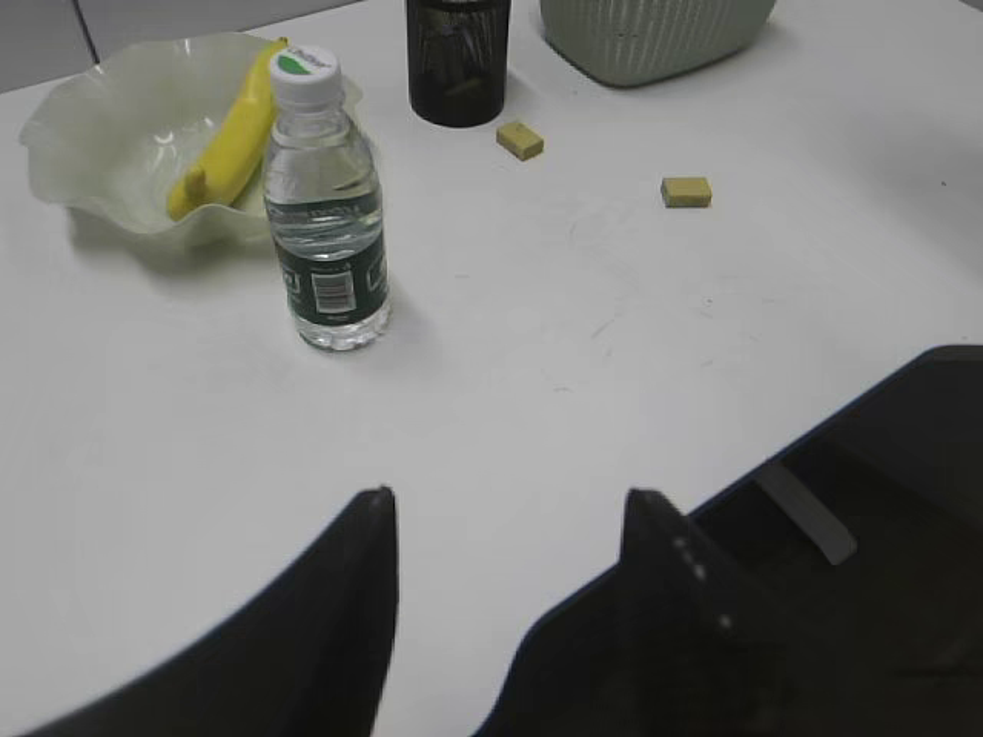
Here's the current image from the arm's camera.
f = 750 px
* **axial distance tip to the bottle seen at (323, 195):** 0.26 m.
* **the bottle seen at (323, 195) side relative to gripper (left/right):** Left.
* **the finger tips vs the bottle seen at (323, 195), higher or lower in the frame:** Lower.
